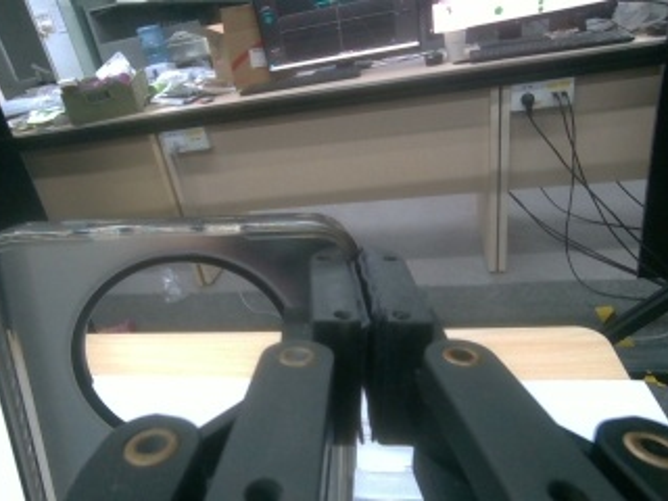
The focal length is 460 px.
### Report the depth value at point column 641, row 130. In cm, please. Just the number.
137.3

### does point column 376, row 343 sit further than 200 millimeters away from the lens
Nope.

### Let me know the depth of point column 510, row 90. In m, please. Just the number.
1.413

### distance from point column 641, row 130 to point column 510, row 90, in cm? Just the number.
39.2

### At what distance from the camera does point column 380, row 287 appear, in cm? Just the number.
8.9

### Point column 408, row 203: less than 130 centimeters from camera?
Nope.

